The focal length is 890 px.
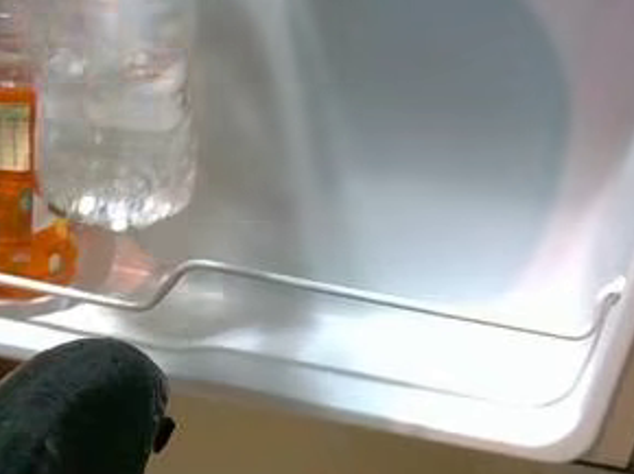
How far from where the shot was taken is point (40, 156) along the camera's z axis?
345mm

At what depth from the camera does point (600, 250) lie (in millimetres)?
354

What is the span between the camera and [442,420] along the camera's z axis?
0.348 m

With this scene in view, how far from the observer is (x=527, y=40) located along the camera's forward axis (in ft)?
1.119

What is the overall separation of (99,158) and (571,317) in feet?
0.676

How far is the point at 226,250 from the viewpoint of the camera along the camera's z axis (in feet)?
1.291

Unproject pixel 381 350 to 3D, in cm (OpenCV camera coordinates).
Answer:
(2.8, 4.9, 37.4)

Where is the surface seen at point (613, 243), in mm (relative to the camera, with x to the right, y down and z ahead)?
(119, 3, 346)

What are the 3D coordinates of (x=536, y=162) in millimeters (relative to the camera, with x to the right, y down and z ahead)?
(90, -30, 359)

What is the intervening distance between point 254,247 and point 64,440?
1.034ft

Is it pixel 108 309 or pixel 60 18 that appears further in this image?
pixel 108 309

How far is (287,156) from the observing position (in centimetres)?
37.6

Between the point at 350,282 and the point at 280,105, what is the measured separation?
0.083 m

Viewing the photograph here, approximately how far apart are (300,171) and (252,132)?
2.6cm

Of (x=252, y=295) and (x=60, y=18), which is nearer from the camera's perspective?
(x=60, y=18)

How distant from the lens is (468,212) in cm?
37.2

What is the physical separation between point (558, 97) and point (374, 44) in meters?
0.075

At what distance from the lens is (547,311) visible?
37.5 centimetres

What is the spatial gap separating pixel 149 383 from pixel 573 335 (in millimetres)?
292

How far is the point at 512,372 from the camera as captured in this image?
0.366 meters
